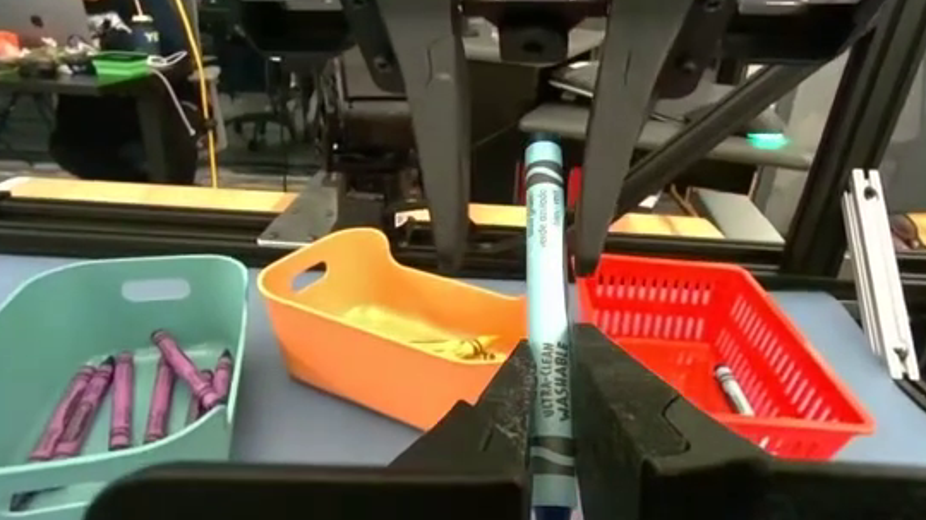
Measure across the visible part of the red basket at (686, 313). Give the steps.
True span ≈ 16.2 cm
Opposite edges: (612, 255), (851, 437)
Apparent span = sqrt((851 - 612)^2 + (437 - 255)^2) = 300 px
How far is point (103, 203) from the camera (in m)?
0.482
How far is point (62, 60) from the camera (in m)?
1.581
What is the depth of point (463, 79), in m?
0.134
